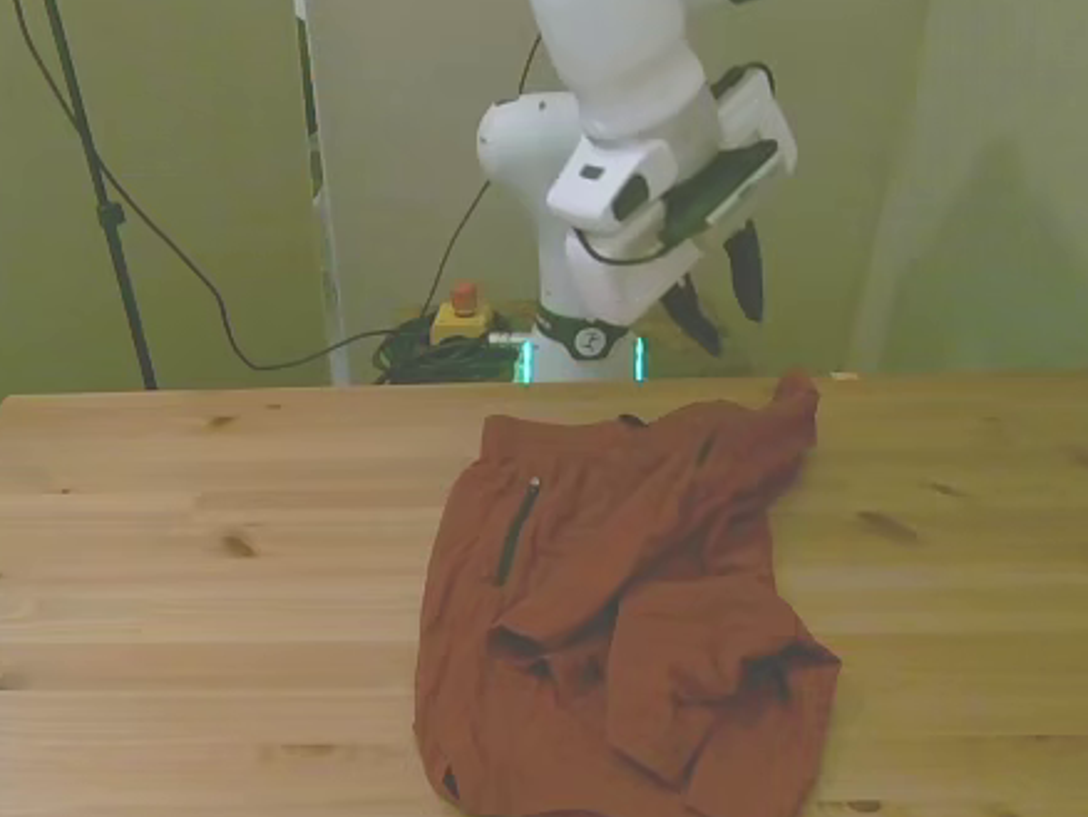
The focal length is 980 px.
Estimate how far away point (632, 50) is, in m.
0.592
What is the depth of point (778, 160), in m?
0.711
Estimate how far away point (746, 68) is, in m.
0.682
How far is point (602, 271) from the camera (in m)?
0.665
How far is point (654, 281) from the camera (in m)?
0.697
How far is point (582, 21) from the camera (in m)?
0.584
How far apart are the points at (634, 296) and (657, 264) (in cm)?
2.8
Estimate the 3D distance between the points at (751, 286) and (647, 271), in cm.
11.5
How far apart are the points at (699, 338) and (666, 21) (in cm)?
25.0
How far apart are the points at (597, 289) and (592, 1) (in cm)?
18.3
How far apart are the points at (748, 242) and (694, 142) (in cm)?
12.9
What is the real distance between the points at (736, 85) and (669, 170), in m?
0.105
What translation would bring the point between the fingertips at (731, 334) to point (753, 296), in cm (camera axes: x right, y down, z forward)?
1.2, -2.7, -1.9
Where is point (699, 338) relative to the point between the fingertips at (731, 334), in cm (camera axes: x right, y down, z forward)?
-3.1, 0.6, -1.9
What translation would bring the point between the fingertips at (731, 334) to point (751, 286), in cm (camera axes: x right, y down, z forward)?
0.8, -3.3, -2.5
